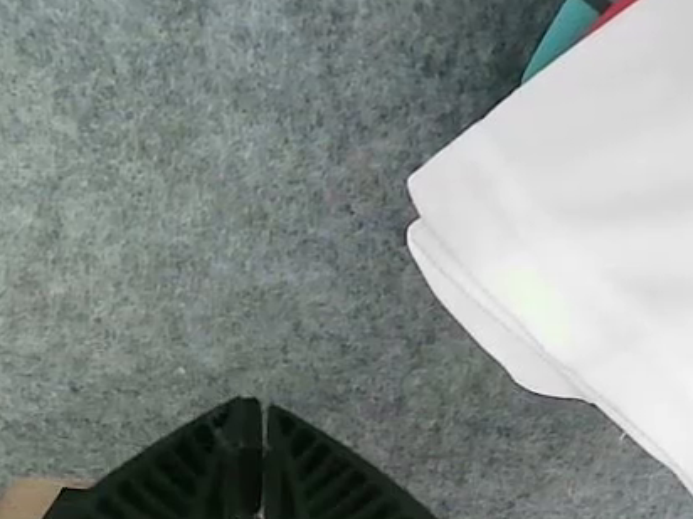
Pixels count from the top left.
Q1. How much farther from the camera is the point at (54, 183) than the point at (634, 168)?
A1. 0.050 metres

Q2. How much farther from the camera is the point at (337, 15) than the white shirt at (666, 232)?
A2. 0.034 metres

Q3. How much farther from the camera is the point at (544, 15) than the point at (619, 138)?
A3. 0.043 metres

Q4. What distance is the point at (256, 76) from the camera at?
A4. 0.196 metres

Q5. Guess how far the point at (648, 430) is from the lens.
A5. 0.174 metres

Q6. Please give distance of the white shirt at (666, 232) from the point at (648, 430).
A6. 0.047 metres

